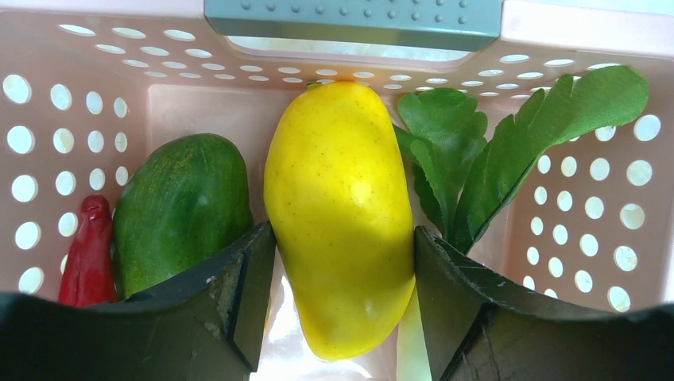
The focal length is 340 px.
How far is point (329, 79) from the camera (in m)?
0.14
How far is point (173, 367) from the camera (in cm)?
6.3
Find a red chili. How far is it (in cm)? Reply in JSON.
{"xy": [87, 283], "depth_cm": 11.9}
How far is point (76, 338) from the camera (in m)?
0.04
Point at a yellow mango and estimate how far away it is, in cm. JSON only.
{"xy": [338, 206], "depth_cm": 12.2}
